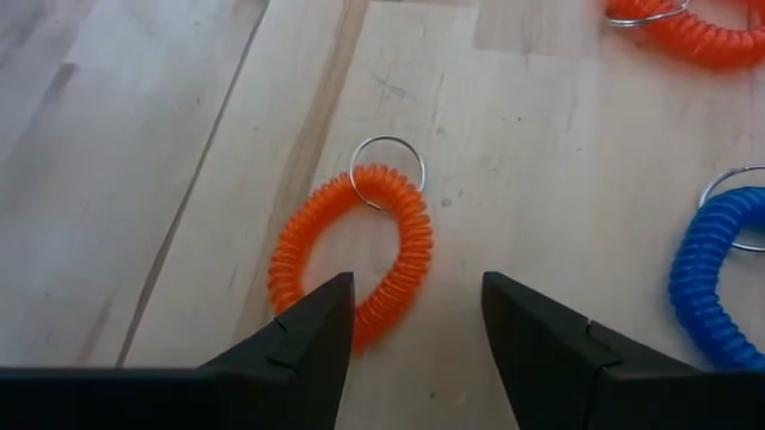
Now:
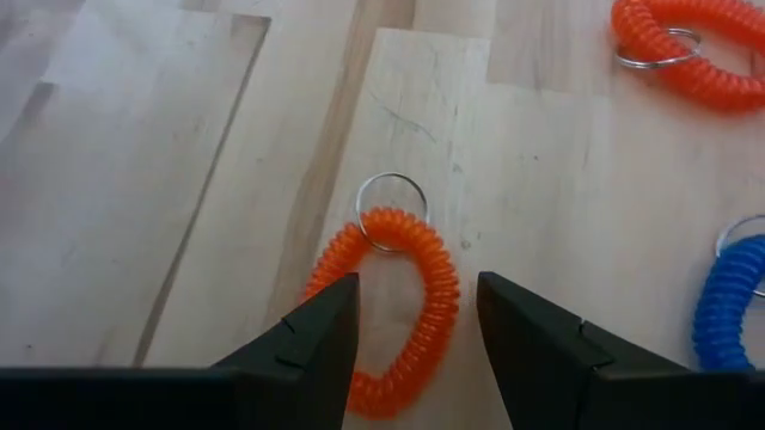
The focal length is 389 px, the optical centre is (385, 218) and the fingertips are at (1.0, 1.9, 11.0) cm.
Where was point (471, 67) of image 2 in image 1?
[459, 35]
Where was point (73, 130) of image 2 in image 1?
[89, 106]
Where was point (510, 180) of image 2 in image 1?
[493, 141]
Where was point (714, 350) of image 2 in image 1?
[688, 298]
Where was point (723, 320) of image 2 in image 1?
[699, 271]
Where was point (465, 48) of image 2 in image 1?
[454, 17]
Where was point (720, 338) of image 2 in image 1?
[694, 287]
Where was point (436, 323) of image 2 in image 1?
[408, 271]
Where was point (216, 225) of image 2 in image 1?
[213, 188]
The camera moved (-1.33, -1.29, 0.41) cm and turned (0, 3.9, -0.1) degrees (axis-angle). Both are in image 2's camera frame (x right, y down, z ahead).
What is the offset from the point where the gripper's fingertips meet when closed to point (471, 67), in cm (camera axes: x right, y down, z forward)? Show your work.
Same point in image 1: (459, 35)
Lens distortion: small
Without the rotation = (459, 35) rotated by (0, -3.9, 0.1) degrees = (432, 37)
Parallax in x = 432 - 471 = -39 px
Pixels from centre = 432 - 385 = 47 px
Depth = (focal length · move right - pixels from centre · move ahead) / parallax = (389 · (-1.33) - 47 · 0.41) / (-39) = (-517.37 - 19.27) / (-39) = -536.64 / (-39) = 13.8 cm
Right of the camera = (x - centre x) · depth / focal length = (471 - 385) · 13.8 / 389 = 3.1 cm
Down from the camera = (y - centre y) · depth / focal length = (67 - 218) · 13.8 / 389 = -5.4 cm
From the fingertips = (right, down, depth) - fingertips = (3.1, -5.4, 13.8) - (1.0, 1.9, 11.0) = (2.1, -7.3, 2.8) cm
Would the fingertips close on that exact spot? no
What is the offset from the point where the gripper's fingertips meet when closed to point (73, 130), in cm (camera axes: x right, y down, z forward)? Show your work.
Same point in image 1: (89, 106)
Lens distortion: small
Without the rotation = (89, 106) rotated by (0, -3.9, 0.1) degrees = (45, 99)
Parallax in y = 99 - 130 = -31 px
Pixels from centre = 99 - 218 = -119 px
Depth = (focal length · move down - pixels from centre · move ahead) / parallax = (389 · (-1.29) - (-119) · 0.41) / (-31) = (-501.81 - (-48.79)) / (-31) = -453.02 / (-31) = 14.6 cm
Right of the camera ≈ -11.9 cm
Down from the camera ≈ -3.4 cm
From the fingertips = (right, down, depth) - fingertips = (-11.9, -3.4, 14.6) - (1.0, 1.9, 11.0) = (-12.9, -5.3, 3.6) cm
Would the fingertips close on that exact spot? no
